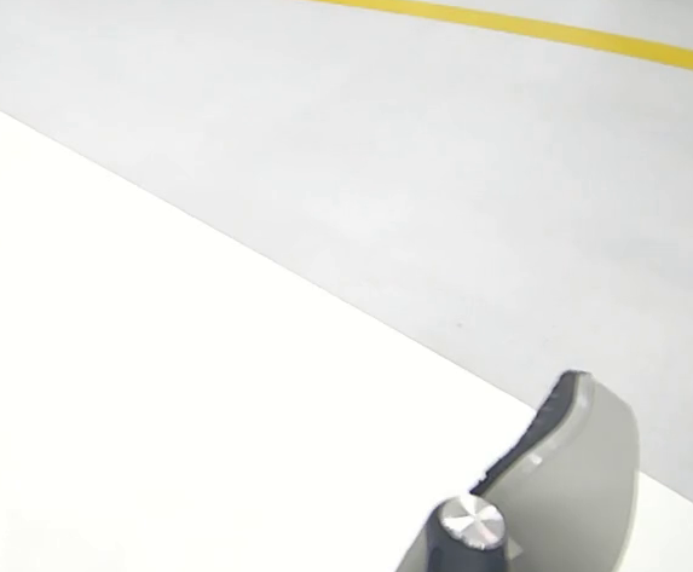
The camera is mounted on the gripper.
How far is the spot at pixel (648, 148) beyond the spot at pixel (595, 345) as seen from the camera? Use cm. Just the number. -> 35.4
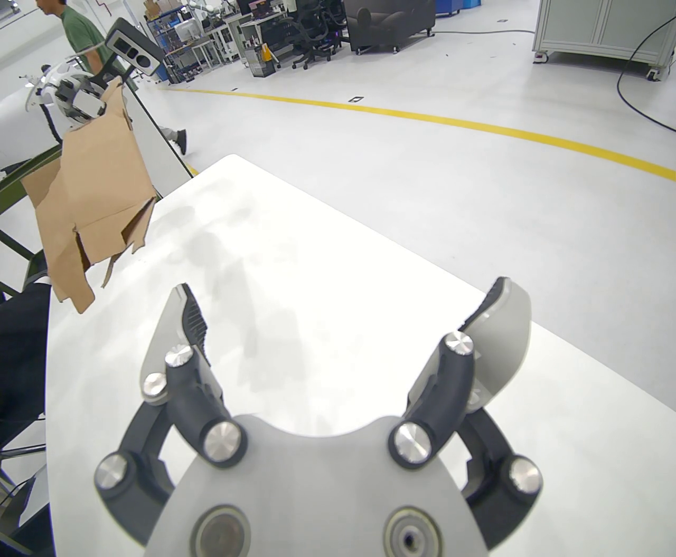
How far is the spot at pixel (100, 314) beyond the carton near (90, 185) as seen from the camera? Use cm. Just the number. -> 23.6
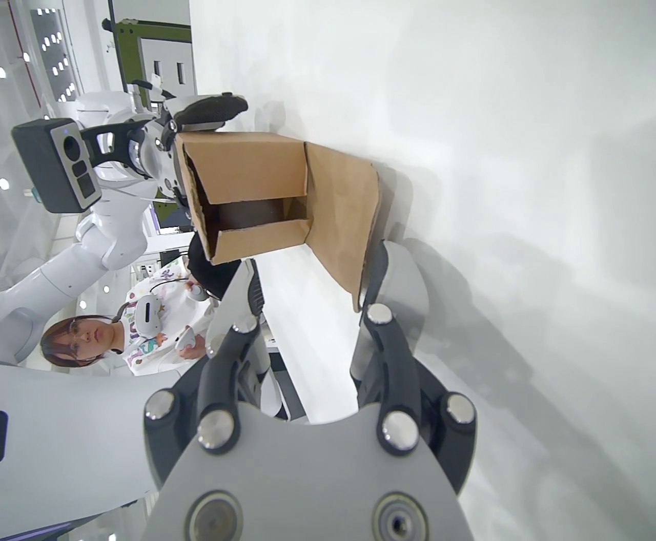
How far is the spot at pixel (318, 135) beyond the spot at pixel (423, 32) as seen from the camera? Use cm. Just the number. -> 7.6
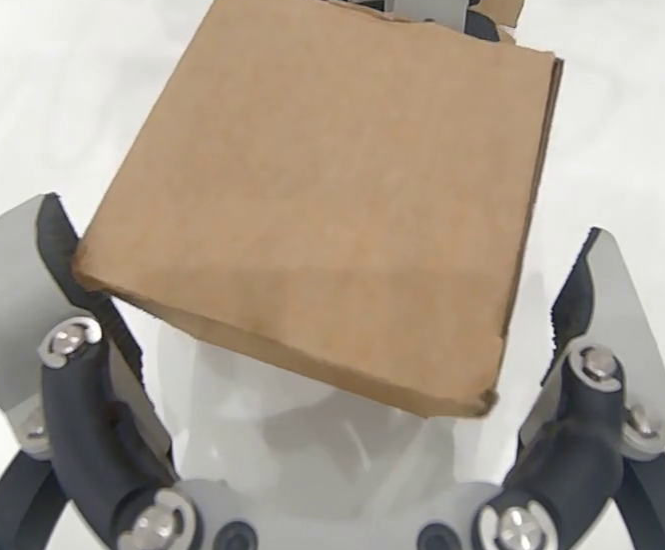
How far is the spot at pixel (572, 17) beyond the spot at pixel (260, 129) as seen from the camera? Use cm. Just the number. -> 10.1
